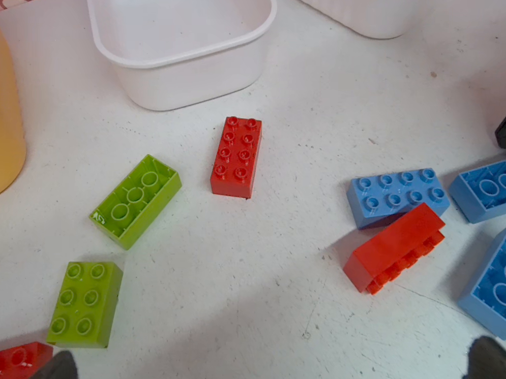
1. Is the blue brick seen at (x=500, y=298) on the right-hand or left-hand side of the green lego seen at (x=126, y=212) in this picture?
right
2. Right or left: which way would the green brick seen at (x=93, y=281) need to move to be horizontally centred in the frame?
right
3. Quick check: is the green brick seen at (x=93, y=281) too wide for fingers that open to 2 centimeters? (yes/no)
Yes.
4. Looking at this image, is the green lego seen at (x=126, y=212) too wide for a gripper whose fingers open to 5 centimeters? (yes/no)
No.
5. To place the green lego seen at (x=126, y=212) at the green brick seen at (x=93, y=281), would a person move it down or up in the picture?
down
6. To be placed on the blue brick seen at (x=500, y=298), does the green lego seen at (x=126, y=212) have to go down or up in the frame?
down
